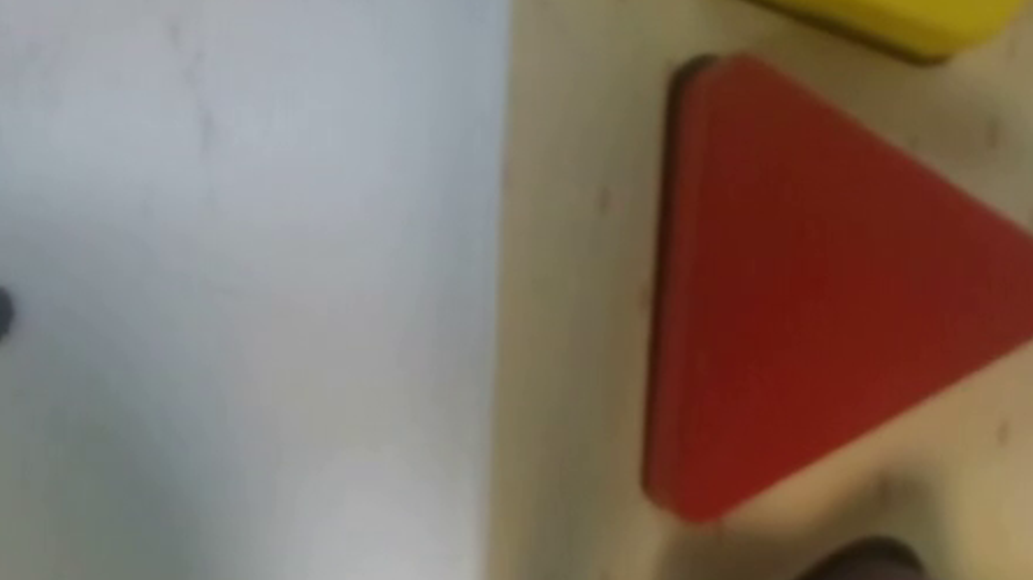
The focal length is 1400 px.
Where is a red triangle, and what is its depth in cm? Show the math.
Pixel: (839, 284)
Endpoints: (692, 78), (886, 419)
Apparent span = sqrt((886 - 692)^2 + (419 - 78)^2) = 392 px
Physical span ≈ 3.1 cm
Depth = focal length * physical span / apparent span = 1400 * 3.1 / 392 = 11.1 cm
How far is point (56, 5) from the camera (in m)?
0.118
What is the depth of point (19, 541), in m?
0.125
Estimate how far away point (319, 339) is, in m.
0.123
